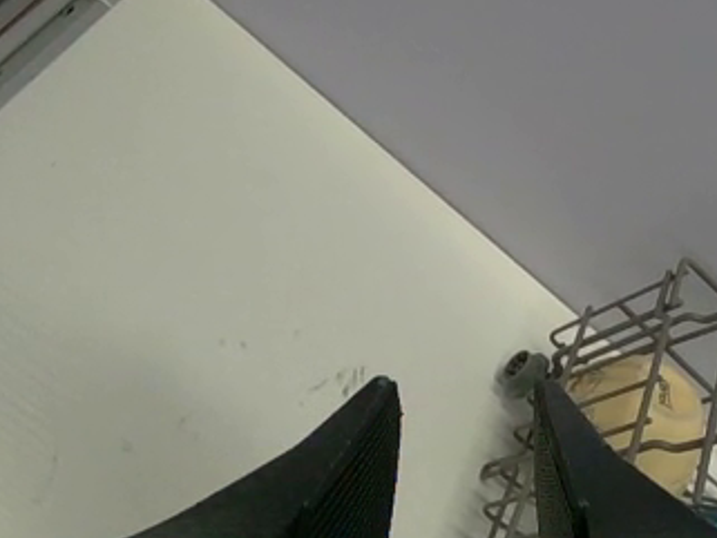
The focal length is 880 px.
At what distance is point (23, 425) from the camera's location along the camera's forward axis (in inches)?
17.78

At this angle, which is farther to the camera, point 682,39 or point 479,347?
point 479,347

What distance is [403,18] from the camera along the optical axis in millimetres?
559

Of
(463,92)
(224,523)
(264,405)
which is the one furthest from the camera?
(463,92)

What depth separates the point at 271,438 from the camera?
51.5 cm

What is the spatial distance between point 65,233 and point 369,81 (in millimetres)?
223

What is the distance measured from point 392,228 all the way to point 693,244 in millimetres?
210

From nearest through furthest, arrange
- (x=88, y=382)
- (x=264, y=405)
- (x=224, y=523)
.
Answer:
1. (x=224, y=523)
2. (x=88, y=382)
3. (x=264, y=405)

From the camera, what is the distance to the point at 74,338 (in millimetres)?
482

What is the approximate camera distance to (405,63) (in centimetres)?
58.3

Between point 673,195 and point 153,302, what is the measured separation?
0.330m

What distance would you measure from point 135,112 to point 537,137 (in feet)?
0.826

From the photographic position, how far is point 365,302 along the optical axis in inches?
23.05

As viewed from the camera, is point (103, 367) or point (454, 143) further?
point (454, 143)

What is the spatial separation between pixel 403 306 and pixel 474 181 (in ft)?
0.349

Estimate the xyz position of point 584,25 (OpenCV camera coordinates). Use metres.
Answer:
(0.133, -0.144, 0.504)

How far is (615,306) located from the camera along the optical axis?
60.1 centimetres

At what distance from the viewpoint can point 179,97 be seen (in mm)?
575

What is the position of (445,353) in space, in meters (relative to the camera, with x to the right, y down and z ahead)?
(0.061, 0.059, 0.604)

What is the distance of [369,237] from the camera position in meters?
0.607

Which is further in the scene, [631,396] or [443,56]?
[443,56]

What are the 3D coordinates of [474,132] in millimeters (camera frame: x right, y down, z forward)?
(80, -93, 596)

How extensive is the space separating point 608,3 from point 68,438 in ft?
1.219
